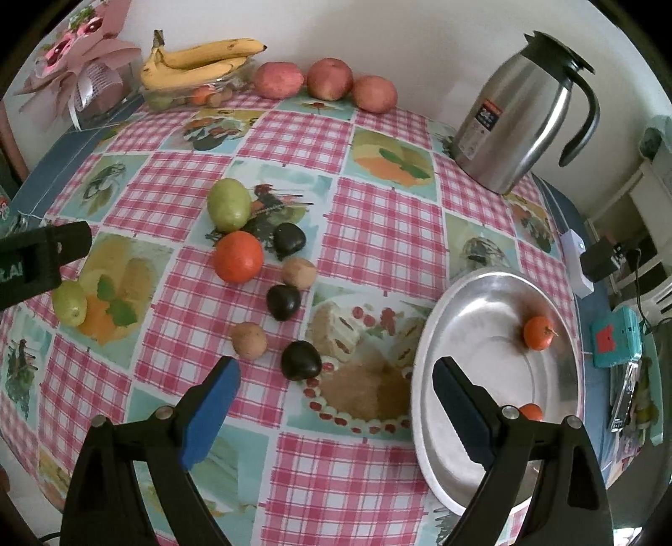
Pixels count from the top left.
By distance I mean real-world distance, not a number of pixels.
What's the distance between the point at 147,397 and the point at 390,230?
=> 255 millimeters
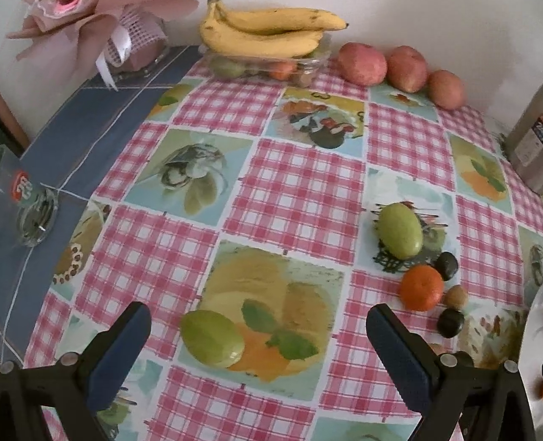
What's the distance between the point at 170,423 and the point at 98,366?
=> 153 millimeters
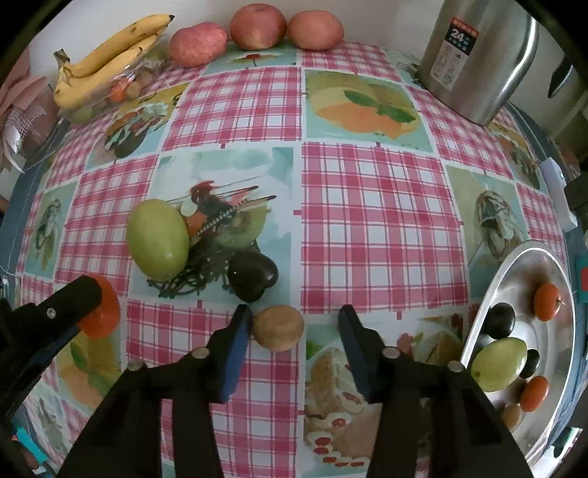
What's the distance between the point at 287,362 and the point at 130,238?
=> 114 millimeters
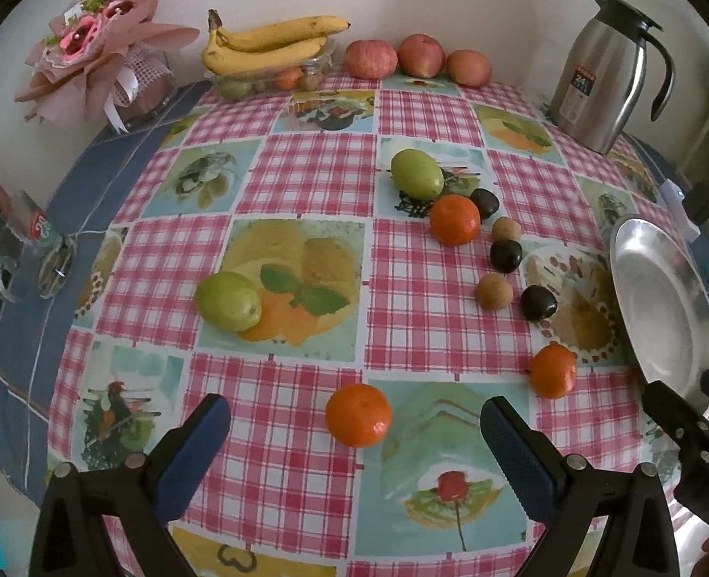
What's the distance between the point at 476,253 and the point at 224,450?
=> 230 millimeters
